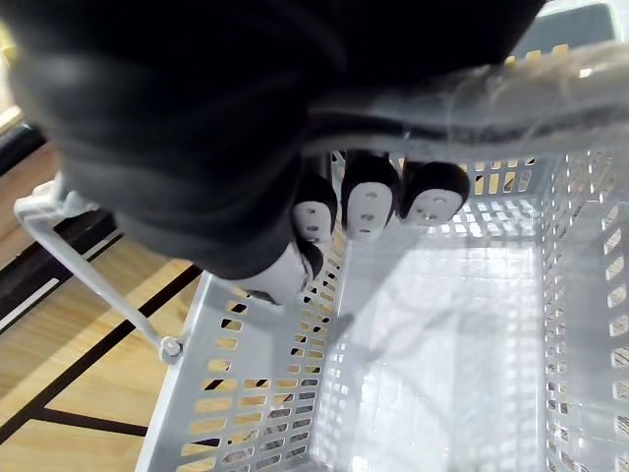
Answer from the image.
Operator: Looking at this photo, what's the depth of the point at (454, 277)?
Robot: 30.7 centimetres
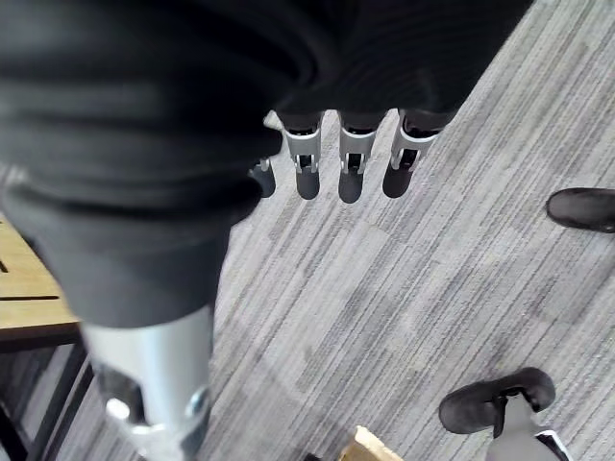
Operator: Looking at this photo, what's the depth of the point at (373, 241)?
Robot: 61.0 centimetres
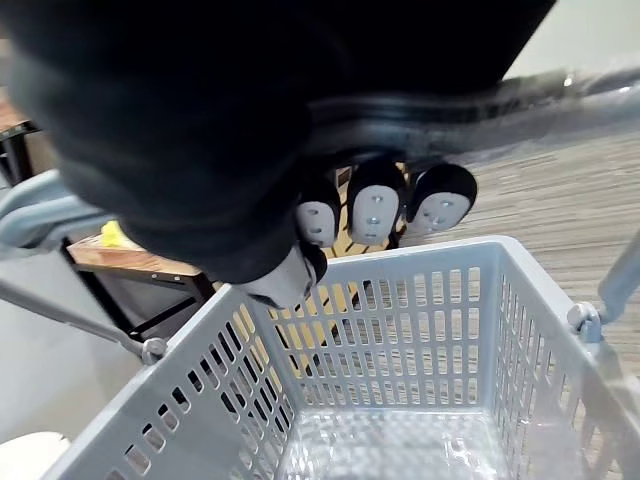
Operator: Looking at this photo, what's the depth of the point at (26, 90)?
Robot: 4.3 centimetres
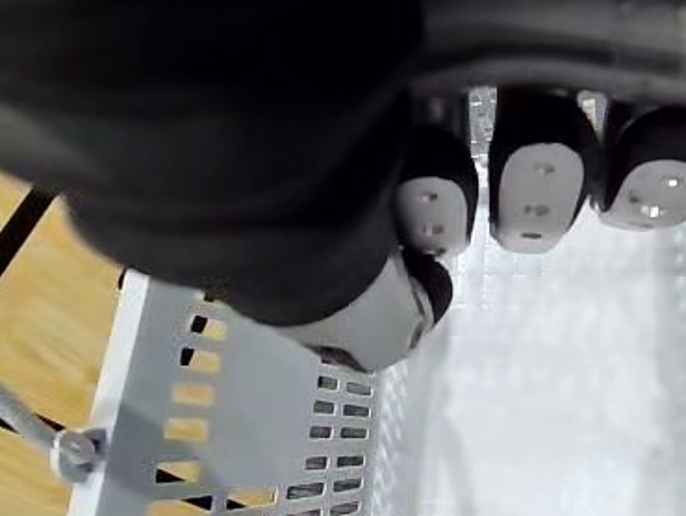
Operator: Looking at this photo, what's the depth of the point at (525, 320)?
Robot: 35.4 centimetres
